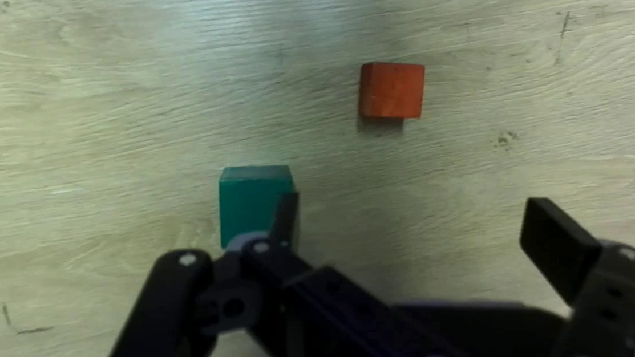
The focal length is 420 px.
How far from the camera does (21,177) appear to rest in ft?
1.048

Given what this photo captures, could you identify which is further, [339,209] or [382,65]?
[339,209]

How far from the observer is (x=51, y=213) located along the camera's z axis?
32.8cm

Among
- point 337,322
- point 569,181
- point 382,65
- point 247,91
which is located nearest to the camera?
point 337,322

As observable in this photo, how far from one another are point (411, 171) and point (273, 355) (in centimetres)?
26.8

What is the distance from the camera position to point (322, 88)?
0.335 m

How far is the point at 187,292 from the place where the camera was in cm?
10.1

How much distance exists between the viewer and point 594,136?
37.4 cm

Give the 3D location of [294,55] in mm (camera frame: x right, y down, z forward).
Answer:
(-18, -97, 327)

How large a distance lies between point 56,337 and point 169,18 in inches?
10.67

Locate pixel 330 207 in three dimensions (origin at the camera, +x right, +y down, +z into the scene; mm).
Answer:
(11, 25, 356)

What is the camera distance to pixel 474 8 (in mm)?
337

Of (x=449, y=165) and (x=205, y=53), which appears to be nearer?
(x=205, y=53)

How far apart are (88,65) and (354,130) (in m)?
0.207

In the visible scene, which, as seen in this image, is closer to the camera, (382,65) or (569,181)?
(382,65)

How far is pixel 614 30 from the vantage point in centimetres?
35.6

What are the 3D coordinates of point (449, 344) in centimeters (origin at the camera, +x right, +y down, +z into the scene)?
(2.6, 3.2, 8.1)

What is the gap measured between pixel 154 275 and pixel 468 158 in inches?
12.25

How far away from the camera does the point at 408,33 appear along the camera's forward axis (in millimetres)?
335

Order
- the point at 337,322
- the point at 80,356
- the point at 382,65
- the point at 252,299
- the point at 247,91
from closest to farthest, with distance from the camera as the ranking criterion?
the point at 337,322
the point at 252,299
the point at 382,65
the point at 247,91
the point at 80,356

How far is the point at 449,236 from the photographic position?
37.5 centimetres

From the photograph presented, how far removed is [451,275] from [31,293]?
0.352 meters

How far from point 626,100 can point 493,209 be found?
0.506ft
